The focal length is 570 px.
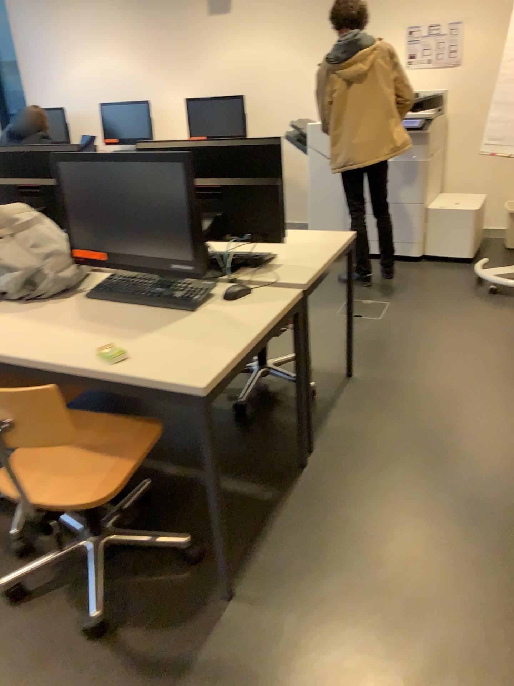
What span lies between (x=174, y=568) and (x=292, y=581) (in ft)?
1.24

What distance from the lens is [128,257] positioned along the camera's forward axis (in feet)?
6.55

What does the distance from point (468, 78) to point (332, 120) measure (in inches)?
62.6

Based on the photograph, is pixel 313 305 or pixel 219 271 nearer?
pixel 219 271

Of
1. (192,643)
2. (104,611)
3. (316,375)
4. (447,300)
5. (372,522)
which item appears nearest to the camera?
(192,643)

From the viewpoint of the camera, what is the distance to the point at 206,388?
4.61ft

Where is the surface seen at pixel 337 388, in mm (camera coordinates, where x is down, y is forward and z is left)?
(256, 2744, -393)

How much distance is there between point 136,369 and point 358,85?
2.64 m

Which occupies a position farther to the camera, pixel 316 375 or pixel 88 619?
pixel 316 375

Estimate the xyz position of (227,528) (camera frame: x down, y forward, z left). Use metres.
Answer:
(0.66, 1.94, 0.10)

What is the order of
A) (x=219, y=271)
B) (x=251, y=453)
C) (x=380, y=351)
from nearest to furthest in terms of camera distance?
(x=219, y=271) < (x=251, y=453) < (x=380, y=351)

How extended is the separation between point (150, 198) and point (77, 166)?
0.31 meters

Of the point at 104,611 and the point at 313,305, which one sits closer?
the point at 104,611

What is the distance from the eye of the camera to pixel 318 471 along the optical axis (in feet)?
7.21

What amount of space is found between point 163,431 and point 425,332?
5.35ft

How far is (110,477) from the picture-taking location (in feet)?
5.27

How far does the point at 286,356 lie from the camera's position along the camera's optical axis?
3.07 meters

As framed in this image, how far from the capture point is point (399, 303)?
145 inches

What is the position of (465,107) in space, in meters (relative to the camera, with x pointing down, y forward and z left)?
(-1.81, 4.52, -1.67)

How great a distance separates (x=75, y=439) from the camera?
162cm

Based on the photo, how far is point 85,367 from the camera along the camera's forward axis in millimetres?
1568

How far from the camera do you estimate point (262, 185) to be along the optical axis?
212 cm

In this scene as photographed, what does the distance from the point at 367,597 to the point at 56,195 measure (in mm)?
2010
